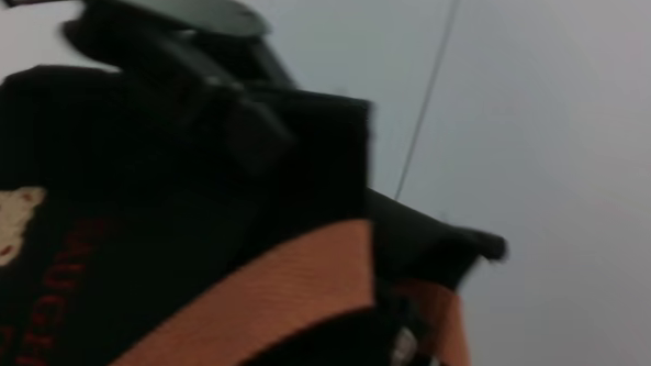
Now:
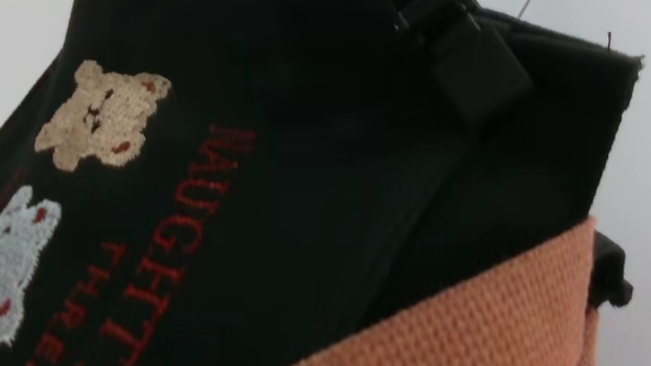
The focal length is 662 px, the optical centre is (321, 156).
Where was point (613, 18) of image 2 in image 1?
[545, 14]
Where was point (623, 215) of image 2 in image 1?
[582, 198]
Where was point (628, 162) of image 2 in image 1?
[579, 147]
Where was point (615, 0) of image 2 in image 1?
out of view
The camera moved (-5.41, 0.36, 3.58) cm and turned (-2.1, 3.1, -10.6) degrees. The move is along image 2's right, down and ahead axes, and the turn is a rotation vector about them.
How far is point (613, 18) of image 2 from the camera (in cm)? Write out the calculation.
In image 1: (545, 14)
Lens distortion: small
Corrected for the turn = (545, 14) rotated by (2.1, -3.1, 10.6) degrees = (532, 31)
Disparity in x = 532 - 613 = -81 px
Pixels from centre = 532 - 321 = 211 px
Depth = (focal length * move right - pixels from centre * move ahead) / disparity = (662 * (-5.41) - 211 * 3.58) / (-81) = (-3581.42 - 755.38) / (-81) = -4336.8 / (-81) = 53.5 cm
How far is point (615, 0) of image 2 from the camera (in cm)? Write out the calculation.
In image 1: out of view, so can't triangulate
Depth ≈ 54.8 cm
